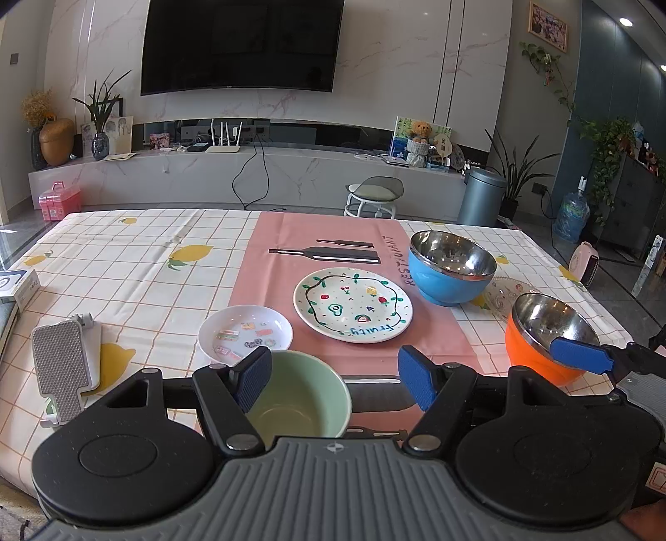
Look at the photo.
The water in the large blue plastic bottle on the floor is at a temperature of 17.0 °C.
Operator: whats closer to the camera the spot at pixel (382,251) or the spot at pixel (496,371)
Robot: the spot at pixel (496,371)
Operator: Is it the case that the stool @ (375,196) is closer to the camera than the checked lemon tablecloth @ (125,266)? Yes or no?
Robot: no
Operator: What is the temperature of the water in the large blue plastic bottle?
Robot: 17.0 °C
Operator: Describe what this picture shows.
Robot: A black gripper with blue pads is held over a table with a lemon-patterned cloth, bowls and decorated plates, with a television, plants and a stool in the room behind.
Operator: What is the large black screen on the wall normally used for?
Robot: It is normally used for watching programmes and videos.
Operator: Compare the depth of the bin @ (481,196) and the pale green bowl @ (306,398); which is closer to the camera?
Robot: the pale green bowl
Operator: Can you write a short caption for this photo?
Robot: A robot gripper reaches over a dining table set with colourful bowls and plates in a living room.
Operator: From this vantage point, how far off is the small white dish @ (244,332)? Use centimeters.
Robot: 32.5cm
